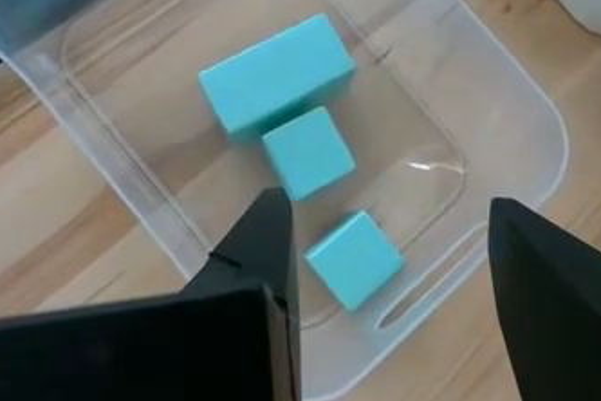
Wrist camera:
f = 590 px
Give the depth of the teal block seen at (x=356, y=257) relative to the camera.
9.2 inches from the camera.
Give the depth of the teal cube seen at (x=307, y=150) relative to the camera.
9.4 inches from the camera.
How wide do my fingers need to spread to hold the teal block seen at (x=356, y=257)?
About 1.2 inches, judging by the image.
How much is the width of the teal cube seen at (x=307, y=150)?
1.2 inches
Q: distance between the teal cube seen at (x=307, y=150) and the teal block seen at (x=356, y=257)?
Roughly 1.9 inches in a straight line.
